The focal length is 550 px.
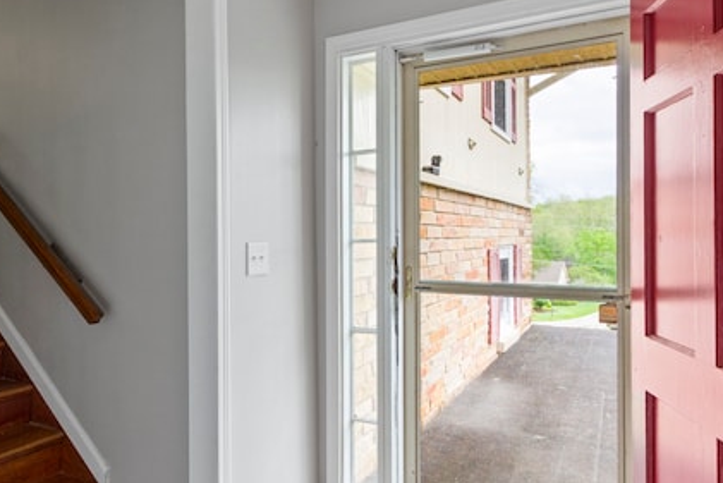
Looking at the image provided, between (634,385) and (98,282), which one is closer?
(634,385)

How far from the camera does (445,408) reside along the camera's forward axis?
236 cm

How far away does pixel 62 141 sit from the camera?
7.40 ft

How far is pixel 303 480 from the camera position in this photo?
7.54 ft

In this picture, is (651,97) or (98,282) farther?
(98,282)

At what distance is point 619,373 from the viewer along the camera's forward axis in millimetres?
2025

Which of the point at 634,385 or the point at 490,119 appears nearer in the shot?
the point at 634,385

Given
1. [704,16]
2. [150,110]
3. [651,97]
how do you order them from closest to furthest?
[704,16] → [651,97] → [150,110]

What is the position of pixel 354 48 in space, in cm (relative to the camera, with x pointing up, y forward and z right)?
(80, 226, -3)

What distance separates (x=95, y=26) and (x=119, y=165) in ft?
1.89

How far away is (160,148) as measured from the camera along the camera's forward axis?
1.99m

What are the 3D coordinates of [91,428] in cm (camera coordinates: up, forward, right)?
(-76, 222, -110)

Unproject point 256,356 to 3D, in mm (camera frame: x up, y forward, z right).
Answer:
(-421, 2025, -387)

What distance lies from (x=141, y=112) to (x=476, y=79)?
1311mm

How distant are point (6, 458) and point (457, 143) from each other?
218 centimetres

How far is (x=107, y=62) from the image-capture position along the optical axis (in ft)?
6.89

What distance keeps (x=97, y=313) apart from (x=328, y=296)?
915 millimetres

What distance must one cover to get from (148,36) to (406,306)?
4.78 ft

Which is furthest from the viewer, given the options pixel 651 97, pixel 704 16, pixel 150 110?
pixel 150 110

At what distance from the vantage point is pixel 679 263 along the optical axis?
59.3 inches

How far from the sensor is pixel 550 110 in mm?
2079

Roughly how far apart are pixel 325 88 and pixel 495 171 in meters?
0.78

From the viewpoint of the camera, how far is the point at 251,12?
1.97 metres
